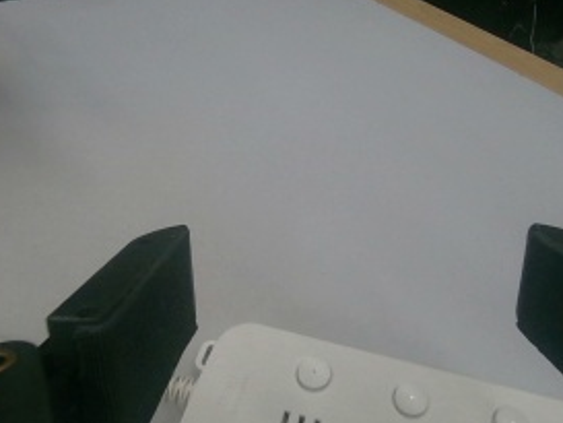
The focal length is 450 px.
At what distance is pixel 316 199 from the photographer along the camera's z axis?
1.019ft

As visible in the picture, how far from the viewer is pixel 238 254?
274mm

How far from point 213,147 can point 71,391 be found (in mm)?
291

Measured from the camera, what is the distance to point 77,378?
0.06m

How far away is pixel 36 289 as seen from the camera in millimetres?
251

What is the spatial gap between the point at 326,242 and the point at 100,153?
178 mm

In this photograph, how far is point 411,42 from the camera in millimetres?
490

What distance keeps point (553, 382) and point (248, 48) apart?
0.39 m

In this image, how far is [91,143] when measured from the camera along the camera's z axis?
342 mm

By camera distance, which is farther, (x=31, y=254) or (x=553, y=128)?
(x=553, y=128)

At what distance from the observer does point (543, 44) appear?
6.042ft

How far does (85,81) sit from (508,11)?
1942mm

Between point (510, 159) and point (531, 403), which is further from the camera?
point (510, 159)

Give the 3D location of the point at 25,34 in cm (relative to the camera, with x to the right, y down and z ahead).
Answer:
(-24.8, -17.3, 45.4)

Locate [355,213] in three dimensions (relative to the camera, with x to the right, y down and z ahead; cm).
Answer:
(5.1, 0.1, 30.2)

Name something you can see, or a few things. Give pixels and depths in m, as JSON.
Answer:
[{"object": "strip", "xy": [409, 413], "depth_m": 0.178}]

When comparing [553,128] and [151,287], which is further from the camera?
[553,128]

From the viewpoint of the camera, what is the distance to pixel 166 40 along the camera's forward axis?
0.46 meters
